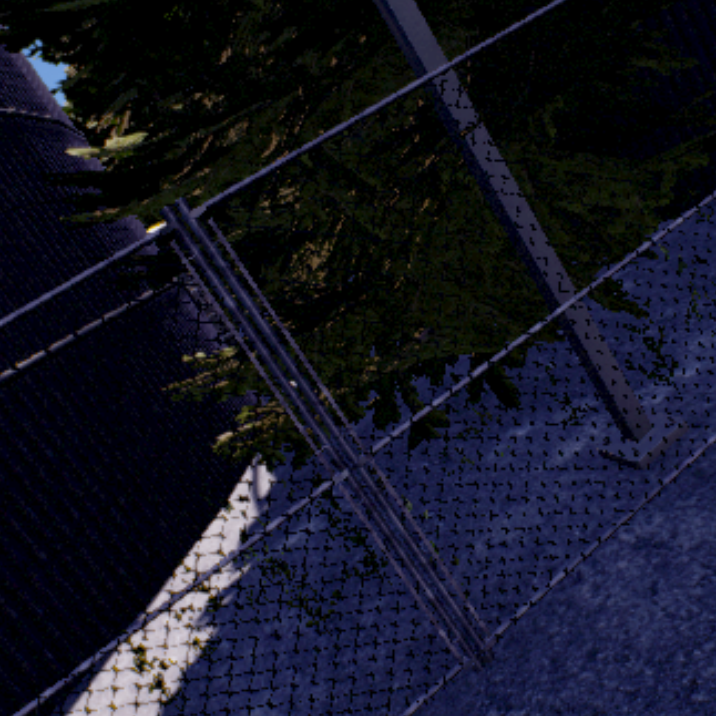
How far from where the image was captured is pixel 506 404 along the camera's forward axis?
7320 mm

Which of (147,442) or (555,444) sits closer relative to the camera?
(555,444)

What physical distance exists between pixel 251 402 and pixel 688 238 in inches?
304

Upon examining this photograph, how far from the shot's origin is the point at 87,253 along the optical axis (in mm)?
10319

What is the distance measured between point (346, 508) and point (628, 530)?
11.9ft

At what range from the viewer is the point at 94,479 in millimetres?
8677

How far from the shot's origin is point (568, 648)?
4002 mm

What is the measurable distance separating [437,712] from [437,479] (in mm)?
2819

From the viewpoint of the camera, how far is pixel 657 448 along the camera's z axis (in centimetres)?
498

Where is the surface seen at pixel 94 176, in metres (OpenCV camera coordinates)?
(-2.44, -1.76, 6.99)

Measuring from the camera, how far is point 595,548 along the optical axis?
4.42m

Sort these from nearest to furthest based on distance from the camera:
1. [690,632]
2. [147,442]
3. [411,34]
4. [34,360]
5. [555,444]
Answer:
[690,632] → [411,34] → [555,444] → [34,360] → [147,442]

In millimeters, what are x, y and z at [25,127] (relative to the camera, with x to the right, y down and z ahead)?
(-4620, -3327, 10553)

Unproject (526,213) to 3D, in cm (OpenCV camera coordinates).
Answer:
(120, -102, 477)

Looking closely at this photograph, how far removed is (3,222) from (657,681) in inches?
342

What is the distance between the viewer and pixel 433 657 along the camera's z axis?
4670mm

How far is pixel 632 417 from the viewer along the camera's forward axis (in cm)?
512

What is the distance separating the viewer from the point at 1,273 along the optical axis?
28.9ft

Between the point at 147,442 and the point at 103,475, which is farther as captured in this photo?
the point at 147,442

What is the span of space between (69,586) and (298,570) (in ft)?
8.74

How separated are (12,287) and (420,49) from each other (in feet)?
20.7

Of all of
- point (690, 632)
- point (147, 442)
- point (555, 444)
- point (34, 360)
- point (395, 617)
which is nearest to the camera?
point (690, 632)

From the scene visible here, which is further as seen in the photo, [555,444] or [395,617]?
[555,444]
